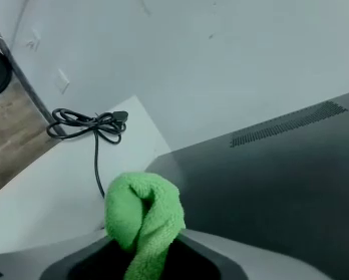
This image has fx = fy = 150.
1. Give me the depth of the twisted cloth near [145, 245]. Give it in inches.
About 2.7 in.
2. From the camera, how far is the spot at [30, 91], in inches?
About 27.5 in.
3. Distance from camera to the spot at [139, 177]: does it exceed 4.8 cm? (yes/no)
Yes.
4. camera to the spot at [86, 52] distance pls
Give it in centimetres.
About 51.6 cm.
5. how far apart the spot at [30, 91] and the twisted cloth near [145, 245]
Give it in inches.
About 45.9 in.
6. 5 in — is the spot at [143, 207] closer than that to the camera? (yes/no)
Yes.
